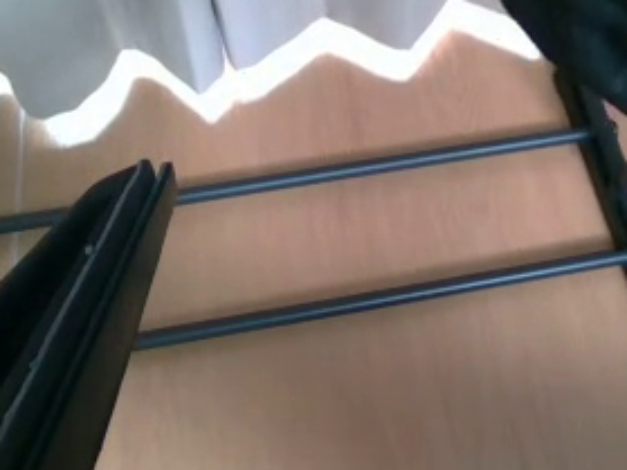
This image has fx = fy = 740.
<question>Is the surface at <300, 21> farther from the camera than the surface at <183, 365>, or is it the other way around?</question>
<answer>The surface at <300, 21></answer>
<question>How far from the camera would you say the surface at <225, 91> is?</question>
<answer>0.985 m</answer>
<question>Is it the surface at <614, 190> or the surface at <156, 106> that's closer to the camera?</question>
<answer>The surface at <614, 190></answer>
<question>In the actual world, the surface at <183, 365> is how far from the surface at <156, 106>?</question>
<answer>0.361 m</answer>
